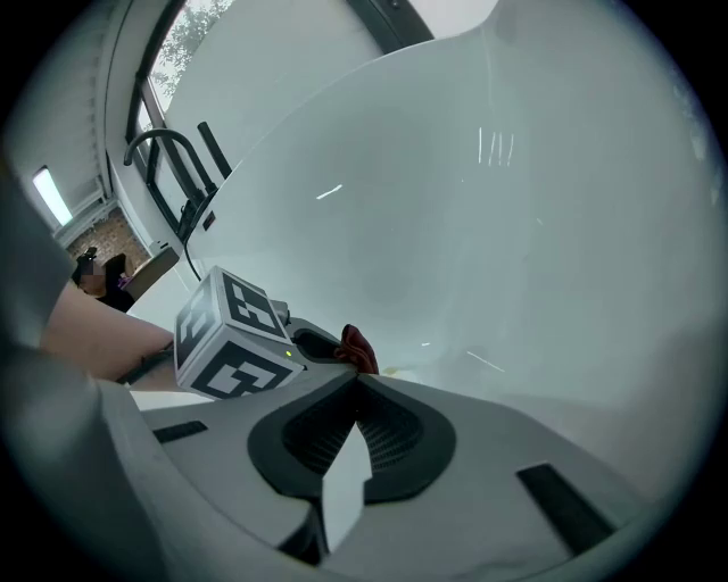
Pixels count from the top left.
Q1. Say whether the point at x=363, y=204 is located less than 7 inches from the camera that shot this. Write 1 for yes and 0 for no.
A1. 0

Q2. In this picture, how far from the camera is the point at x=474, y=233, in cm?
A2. 18.9 centimetres

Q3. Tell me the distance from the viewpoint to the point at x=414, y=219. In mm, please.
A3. 218 millimetres

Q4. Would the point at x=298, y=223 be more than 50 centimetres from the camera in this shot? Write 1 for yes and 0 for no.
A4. 0

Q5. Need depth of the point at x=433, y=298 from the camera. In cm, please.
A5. 25.9 centimetres

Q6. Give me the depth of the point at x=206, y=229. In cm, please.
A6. 42.3 centimetres

